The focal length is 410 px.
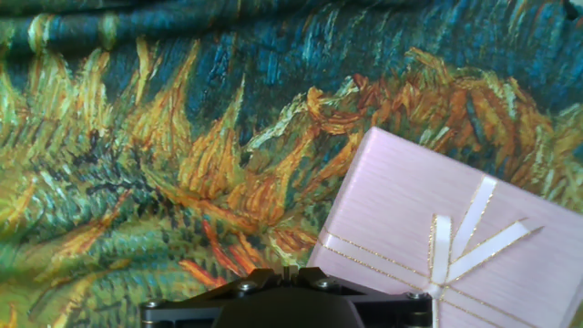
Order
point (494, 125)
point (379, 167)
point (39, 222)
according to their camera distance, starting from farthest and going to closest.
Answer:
1. point (494, 125)
2. point (39, 222)
3. point (379, 167)

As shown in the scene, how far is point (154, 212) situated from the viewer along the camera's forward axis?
28.9cm

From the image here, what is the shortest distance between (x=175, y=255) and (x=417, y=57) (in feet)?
0.766

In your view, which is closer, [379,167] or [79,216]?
[379,167]

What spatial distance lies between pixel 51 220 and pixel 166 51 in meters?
0.138

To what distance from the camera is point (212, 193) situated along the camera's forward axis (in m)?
0.296

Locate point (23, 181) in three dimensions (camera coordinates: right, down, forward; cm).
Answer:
(-18.0, 1.5, 27.5)

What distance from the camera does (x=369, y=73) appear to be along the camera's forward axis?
311mm

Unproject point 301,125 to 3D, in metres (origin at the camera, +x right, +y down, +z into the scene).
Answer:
(0.006, -0.026, 0.306)

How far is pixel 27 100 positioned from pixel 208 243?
15.3 centimetres

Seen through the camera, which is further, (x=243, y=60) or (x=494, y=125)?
(x=494, y=125)

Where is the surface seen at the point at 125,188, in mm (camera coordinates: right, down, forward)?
(-118, 20, 288)

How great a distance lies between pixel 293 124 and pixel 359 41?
0.079 meters

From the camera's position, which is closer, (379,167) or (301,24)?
(379,167)

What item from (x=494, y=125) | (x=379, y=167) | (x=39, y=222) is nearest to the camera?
(x=379, y=167)

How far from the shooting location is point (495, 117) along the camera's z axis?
33.3cm

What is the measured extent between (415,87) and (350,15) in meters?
0.074

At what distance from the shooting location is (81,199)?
284 mm

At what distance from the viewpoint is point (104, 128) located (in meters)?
0.283

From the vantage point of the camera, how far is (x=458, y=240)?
24.5 cm

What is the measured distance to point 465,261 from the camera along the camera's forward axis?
24.6 cm

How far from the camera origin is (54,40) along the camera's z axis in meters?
0.244

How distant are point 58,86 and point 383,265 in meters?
0.236
